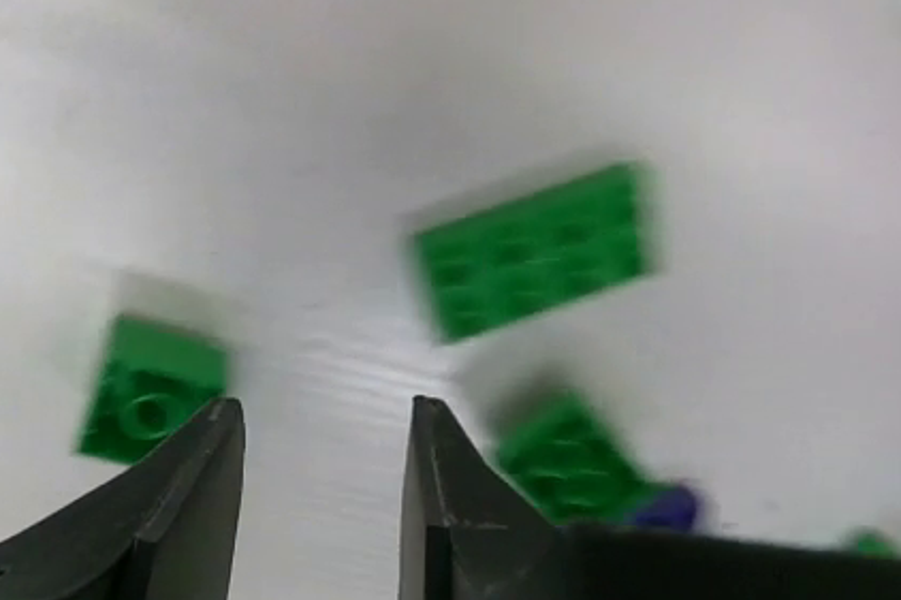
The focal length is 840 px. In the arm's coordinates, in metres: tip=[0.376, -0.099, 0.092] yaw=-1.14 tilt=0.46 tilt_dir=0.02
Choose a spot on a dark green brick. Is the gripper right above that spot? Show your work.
Dark green brick: at (150, 387)
Where the gripper would land: (250, 261)
Error right in the picture ~ -0.028 m
Error up in the picture ~ -0.029 m
Picture right, in the arm's axes = (cos(yaw), sin(yaw)) = (cos(-1.14), sin(-1.14)) = (0.418, -0.909)
Picture up, in the arm's axes = (-sin(yaw), cos(yaw)) = (0.909, 0.418)
Move = error right * picture right + error up * picture up = -0.028 * (0.418, -0.909) + (-0.029) * (0.909, 0.418) = (-0.038, 0.013) m
Target = tip + move = (0.376, -0.099) + (-0.038, 0.013) = (0.338, -0.086) m
Length of the move = sqrt((-0.038)**2 + 0.013**2) = 0.040 m
Lined up (within 0.02 m)? 0.040 >= 0.02, so no
